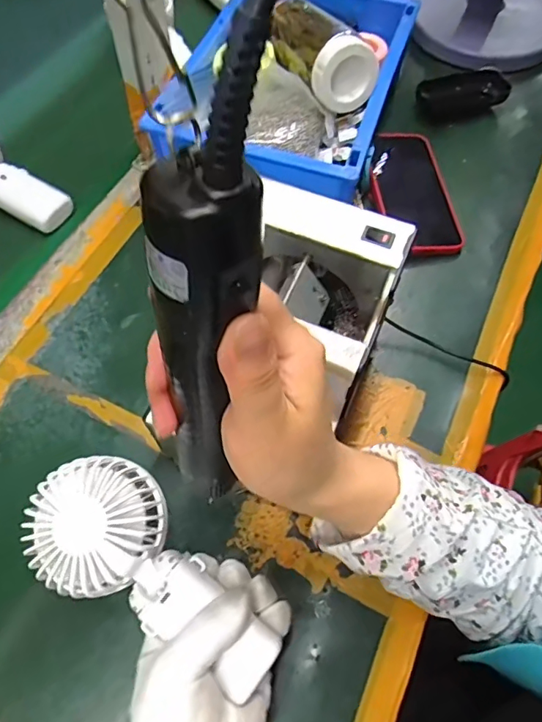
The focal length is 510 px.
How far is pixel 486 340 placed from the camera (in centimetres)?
47.7

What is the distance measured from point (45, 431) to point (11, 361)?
7.9 centimetres

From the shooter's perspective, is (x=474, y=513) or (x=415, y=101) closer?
(x=474, y=513)

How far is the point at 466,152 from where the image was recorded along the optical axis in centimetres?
57.9

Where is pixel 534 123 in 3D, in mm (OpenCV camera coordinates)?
(314, -283, 606)

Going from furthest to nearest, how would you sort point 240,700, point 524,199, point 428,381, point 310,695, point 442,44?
point 442,44, point 524,199, point 428,381, point 310,695, point 240,700

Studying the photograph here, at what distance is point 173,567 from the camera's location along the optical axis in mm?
321

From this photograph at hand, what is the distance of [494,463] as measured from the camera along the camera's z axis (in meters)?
0.967

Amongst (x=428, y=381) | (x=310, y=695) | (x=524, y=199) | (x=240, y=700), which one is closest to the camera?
(x=240, y=700)

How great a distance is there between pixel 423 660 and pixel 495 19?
759 millimetres

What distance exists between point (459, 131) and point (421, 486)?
47.8 cm

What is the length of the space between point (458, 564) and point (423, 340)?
0.715 ft

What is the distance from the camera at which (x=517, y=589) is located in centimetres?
30.8

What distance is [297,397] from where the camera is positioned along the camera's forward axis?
21.2 cm

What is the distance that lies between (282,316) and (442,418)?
27.6cm

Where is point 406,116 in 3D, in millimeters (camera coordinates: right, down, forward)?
(162, -294, 611)

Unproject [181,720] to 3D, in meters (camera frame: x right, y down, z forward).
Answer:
(-0.048, 0.192, 0.271)

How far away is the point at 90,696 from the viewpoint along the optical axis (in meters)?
0.340

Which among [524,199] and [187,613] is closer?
[187,613]

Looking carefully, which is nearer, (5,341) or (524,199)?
(5,341)

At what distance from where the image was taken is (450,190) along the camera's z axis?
0.548m

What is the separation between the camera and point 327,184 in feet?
1.526

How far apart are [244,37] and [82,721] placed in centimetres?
39.6
